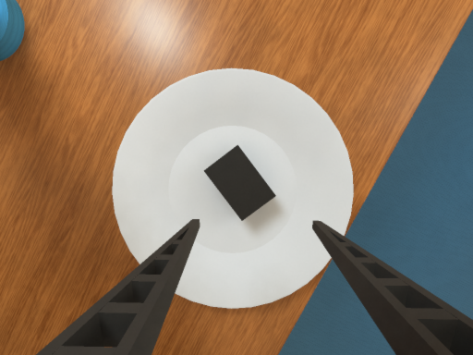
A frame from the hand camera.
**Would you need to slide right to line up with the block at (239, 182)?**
No

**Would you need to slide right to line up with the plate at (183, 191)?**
No

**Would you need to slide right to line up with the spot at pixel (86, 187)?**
No

